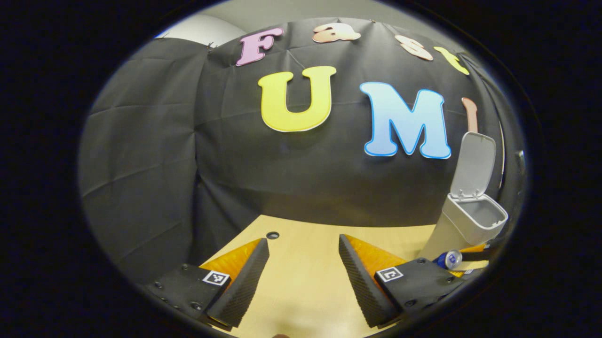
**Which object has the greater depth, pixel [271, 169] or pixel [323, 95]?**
pixel [271, 169]

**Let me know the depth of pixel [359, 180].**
543 mm

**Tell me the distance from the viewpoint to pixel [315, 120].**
530 mm

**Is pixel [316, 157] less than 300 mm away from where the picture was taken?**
no

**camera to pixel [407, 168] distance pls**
476 mm

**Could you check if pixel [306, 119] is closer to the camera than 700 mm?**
yes

